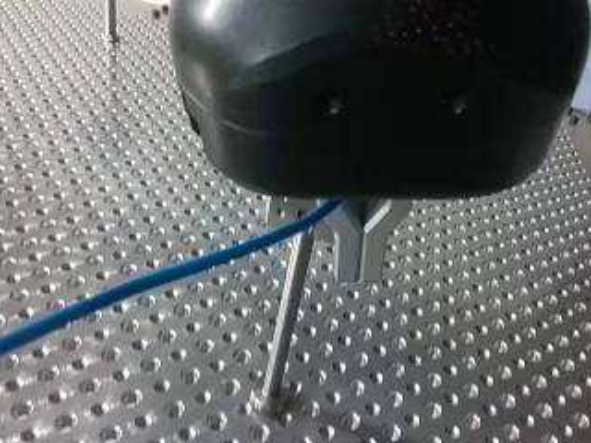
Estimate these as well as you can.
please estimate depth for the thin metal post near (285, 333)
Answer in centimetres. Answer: 23.9 centimetres.
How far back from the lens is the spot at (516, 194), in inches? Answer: 19.2 inches.
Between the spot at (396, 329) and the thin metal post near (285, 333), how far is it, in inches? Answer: 4.1 inches.
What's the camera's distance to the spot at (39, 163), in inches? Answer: 15.9 inches.
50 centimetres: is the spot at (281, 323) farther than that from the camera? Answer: No.
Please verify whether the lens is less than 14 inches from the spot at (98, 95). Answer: No.
